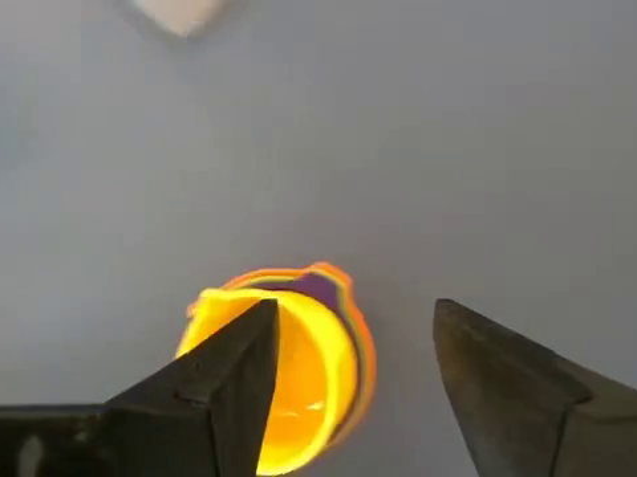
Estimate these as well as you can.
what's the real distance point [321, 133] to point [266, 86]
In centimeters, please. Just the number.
4.5
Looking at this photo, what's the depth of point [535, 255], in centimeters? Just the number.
24.0
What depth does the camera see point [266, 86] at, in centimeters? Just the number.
26.0
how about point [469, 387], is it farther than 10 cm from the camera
No
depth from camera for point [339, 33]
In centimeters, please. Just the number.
25.7
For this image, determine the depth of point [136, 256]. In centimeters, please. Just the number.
26.4
